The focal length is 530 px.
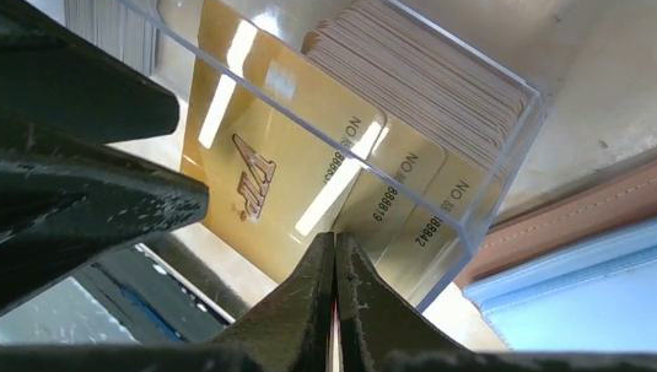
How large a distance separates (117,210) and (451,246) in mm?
81

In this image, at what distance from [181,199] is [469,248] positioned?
0.239 feet

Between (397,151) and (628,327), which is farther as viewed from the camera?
(628,327)

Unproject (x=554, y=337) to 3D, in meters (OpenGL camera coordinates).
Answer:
(0.074, -0.049, -0.171)

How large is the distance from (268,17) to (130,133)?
5.8cm

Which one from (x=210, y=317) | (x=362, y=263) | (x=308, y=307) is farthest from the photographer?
(x=210, y=317)

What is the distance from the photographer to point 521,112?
13.0cm

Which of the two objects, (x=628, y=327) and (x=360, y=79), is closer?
(x=360, y=79)

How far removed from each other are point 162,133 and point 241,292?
15.1cm

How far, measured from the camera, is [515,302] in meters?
0.171

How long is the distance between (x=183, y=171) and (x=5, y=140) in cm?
7.7

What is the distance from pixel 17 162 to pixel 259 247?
0.086m

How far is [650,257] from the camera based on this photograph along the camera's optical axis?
0.137m

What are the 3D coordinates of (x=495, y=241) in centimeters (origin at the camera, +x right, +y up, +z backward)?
(5.4, -1.8, -16.9)

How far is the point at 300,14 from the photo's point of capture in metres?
0.168

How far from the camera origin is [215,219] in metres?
0.179

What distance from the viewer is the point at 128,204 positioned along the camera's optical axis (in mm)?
127

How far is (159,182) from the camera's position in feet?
0.419

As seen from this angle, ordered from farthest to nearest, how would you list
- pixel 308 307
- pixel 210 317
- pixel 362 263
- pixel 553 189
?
pixel 210 317
pixel 553 189
pixel 362 263
pixel 308 307

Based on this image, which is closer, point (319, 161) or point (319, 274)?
point (319, 274)

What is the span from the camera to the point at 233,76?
0.136 metres

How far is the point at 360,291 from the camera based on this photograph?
9.9 centimetres

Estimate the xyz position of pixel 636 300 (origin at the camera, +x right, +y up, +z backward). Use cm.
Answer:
(8.7, -3.2, -14.6)
